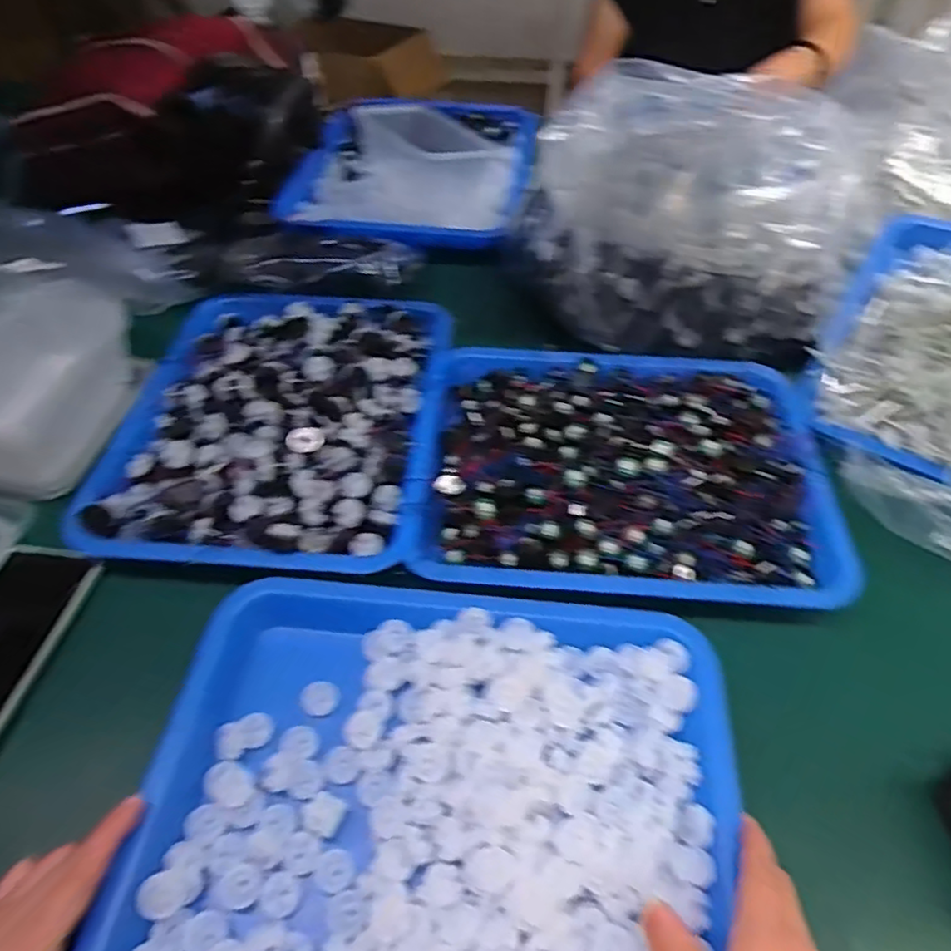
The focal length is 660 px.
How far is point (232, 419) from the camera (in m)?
0.524
